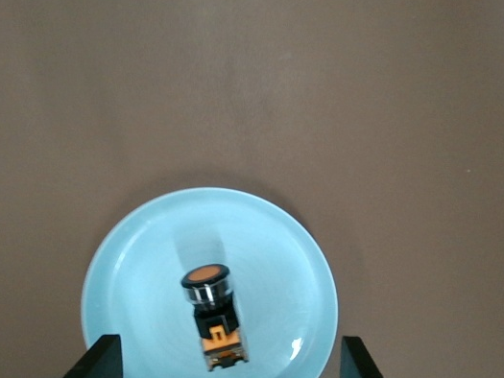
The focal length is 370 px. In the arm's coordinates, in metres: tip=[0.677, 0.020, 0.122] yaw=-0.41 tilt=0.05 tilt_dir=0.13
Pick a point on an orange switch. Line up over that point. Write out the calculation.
Orange switch: at (211, 313)
Spot straight below the gripper: (233, 297)
Error right in the picture ≈ -0.015 m
Error up in the picture ≈ -0.009 m
Picture right, in the arm's axes = (cos(yaw), sin(yaw)) = (cos(-0.41), sin(-0.41)) = (0.917, -0.399)
Picture up, in the arm's axes = (-sin(yaw), cos(yaw)) = (0.399, 0.917)
Move = error right × picture right + error up × picture up = -0.015 × (0.917, -0.399) + (-0.009) × (0.399, 0.917) = (-0.017, -0.002) m
Goal = tip + move = (0.677, 0.020) + (-0.017, -0.002) = (0.660, 0.018) m
Distance to move = √((-0.017)² + (-0.002)²) = 0.017 m
Lined up before moving (within 0.02 m)? 0.017 < 0.02, so yes
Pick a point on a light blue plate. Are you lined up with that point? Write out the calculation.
Light blue plate: at (136, 289)
Spot straight below the gripper: (233, 297)
Error right in the picture ≈ -0.073 m
Error up in the picture ≈ 0.002 m
Picture right, in the arm's axes = (cos(yaw), sin(yaw)) = (cos(-0.41), sin(-0.41)) = (0.917, -0.399)
Picture up, in the arm's axes = (-sin(yaw), cos(yaw)) = (0.399, 0.917)
Move = error right × picture right + error up × picture up = -0.073 × (0.917, -0.399) + 0.002 × (0.399, 0.917) = (-0.066, 0.031) m
Goal = tip + move = (0.677, 0.020) + (-0.066, 0.031) = (0.611, 0.051) m
Distance to move = √((-0.066)² + 0.031²) = 0.073 m
Lined up (within 0.02 m)? 0.073 ≥ 0.02, so no
